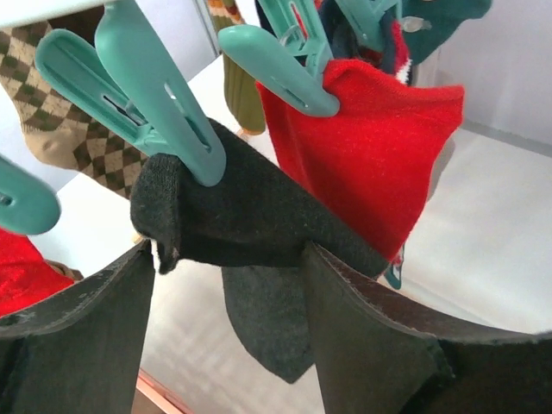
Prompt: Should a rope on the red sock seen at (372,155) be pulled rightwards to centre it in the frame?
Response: no

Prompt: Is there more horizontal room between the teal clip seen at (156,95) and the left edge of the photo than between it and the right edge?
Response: no

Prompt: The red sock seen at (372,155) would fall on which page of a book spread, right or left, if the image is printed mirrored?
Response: left

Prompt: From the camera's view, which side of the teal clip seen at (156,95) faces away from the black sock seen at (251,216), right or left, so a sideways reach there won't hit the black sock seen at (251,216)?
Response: left

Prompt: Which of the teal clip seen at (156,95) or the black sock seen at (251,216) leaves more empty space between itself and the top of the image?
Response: the black sock

